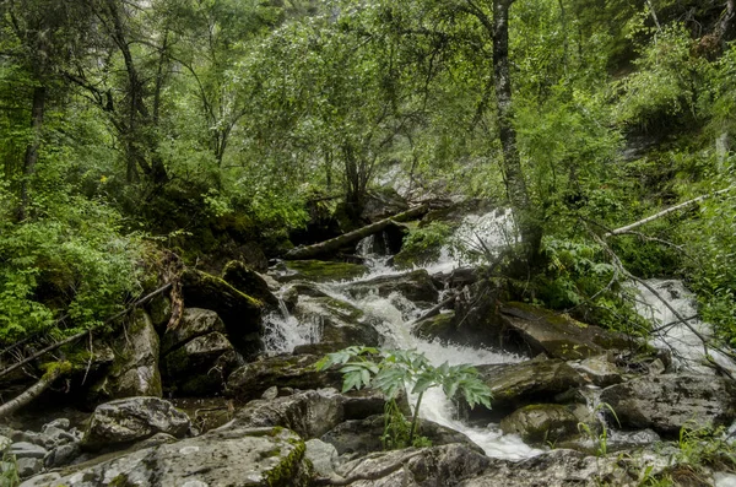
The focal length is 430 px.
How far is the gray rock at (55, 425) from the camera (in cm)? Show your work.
Endpoints: (41, 427), (70, 424)
Actual size ~ 36.0 cm
Size in pixels = sqrt((70 - 41)**2 + (427 - 424)**2) = 29 px
Depth = focal length * actual size / size in pixels = 430 * 36.0 / 29 = 533.8 cm
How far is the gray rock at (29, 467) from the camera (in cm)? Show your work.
Endpoints: (17, 467), (42, 467)
Actual size ~ 23.1 cm
Size in pixels = 42 - 17 = 25 px
Depth = focal length * actual size / size in pixels = 430 * 23.1 / 25 = 397.3 cm
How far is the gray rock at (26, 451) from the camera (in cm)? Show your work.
Endpoints: (9, 450), (46, 450)
Actual size ~ 36.4 cm
Size in pixels = 46 - 9 = 37 px
Depth = focal length * actual size / size in pixels = 430 * 36.4 / 37 = 423.0 cm
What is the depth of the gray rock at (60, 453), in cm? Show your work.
Endpoints: (44, 461), (80, 449)
Actual size ~ 38.0 cm
Size in pixels = sqrt((80 - 44)**2 + (461 - 449)**2) = 38 px
Depth = focal length * actual size / size in pixels = 430 * 38.0 / 38 = 430.0 cm
